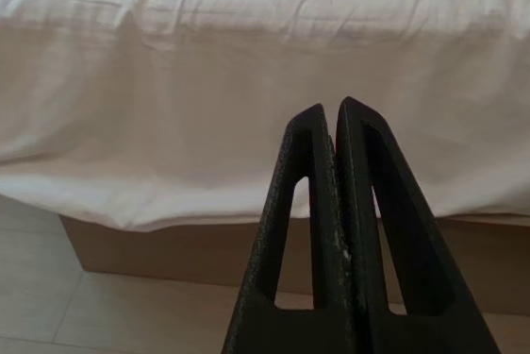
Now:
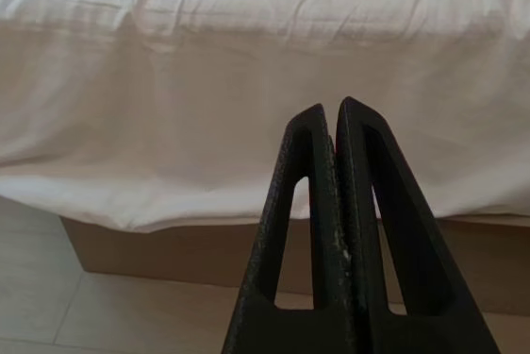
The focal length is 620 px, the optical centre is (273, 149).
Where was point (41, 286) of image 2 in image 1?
[41, 285]
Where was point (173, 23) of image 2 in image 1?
[173, 21]
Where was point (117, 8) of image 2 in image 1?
[118, 7]
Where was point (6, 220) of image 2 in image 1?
[5, 219]
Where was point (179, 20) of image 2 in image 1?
[180, 18]
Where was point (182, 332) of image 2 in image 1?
[181, 332]
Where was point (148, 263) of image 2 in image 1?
[147, 263]
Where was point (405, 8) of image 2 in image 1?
[406, 8]
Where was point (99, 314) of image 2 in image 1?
[98, 313]
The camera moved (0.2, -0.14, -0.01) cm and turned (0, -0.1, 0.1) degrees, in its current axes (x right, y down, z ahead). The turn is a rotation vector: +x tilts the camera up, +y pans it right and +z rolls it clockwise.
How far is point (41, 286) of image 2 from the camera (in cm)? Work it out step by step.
In image 1: (41, 285)
Lens distortion: small
Corrected for the turn = (41, 285) rotated by (0, 0.1, -0.1) degrees = (42, 285)
Disparity in x = 42 - 41 = 1 px, too small to triangulate
Depth: about 102.2 cm
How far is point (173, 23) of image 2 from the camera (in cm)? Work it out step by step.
In image 1: (173, 21)
Lens distortion: small
Corrected for the turn = (173, 21) rotated by (0, 0.1, -0.1) degrees = (174, 21)
Disparity in y = 21 - 23 = -2 px, too small to triangulate
Depth: about 58.0 cm
